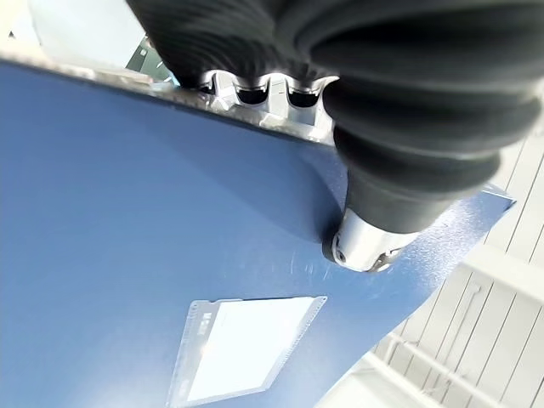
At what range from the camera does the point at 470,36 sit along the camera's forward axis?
0.035 metres

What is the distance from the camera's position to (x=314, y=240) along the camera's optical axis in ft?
0.378

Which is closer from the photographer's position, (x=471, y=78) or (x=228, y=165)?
(x=471, y=78)

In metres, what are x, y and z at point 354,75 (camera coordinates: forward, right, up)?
(0.051, 0.015, 0.027)

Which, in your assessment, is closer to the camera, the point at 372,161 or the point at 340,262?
the point at 372,161

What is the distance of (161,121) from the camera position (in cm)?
7.2

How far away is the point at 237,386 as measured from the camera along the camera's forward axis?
18.0cm

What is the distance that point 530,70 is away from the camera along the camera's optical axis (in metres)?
0.033

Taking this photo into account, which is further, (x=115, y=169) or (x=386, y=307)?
(x=386, y=307)

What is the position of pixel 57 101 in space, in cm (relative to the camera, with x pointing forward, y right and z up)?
(6.3, -5.2, 2.8)

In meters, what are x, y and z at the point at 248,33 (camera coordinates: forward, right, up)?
(0.065, -0.007, 0.045)

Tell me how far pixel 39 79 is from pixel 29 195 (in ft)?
0.107

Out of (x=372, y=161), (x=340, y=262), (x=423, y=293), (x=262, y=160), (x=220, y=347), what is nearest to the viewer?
(x=372, y=161)

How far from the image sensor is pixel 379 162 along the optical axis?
63 mm

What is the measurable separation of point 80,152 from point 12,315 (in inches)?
2.89

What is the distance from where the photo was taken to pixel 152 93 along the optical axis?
0.227ft

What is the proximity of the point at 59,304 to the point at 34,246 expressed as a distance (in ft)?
0.094

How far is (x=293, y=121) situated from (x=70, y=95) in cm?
7.3

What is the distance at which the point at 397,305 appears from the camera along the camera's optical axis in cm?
17.3

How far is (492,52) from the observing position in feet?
0.110

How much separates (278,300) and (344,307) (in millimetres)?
47

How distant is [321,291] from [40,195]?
0.119m

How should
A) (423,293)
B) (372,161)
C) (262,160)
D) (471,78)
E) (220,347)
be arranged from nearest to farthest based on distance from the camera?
(471,78) → (372,161) → (262,160) → (220,347) → (423,293)
